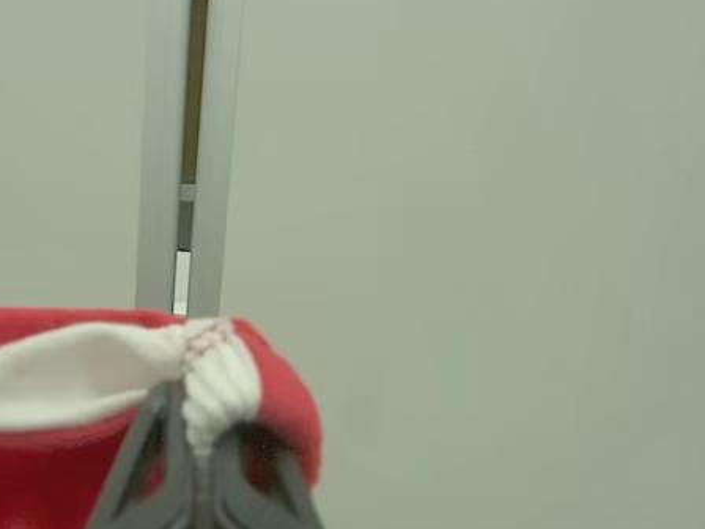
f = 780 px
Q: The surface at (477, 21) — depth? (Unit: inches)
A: about 28.5 inches
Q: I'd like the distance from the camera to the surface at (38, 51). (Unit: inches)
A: about 28.0 inches
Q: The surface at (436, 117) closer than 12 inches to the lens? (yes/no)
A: no
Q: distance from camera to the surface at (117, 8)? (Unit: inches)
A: about 28.0 inches
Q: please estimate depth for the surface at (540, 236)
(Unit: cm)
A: about 73.0 centimeters
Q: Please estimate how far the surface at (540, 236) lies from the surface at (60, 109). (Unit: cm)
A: about 45.0 centimeters
